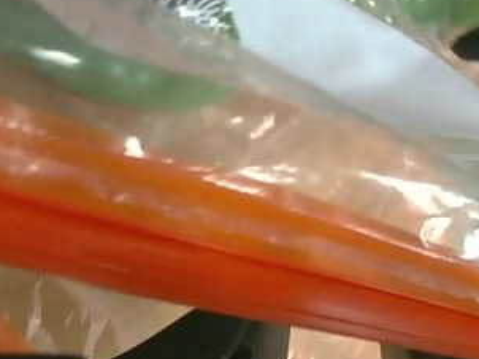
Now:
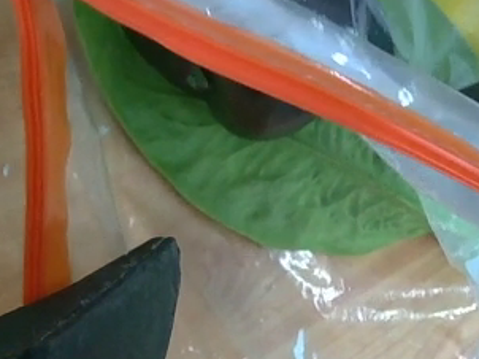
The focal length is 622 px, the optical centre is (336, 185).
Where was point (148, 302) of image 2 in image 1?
on the gripper
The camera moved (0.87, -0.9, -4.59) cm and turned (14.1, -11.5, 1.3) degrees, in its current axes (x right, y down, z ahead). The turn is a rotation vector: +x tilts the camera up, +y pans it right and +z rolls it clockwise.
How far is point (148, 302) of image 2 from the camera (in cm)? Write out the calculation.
Match in image 1: it moves with the camera, so can't triangulate
Estimated depth ≈ 12.7 cm
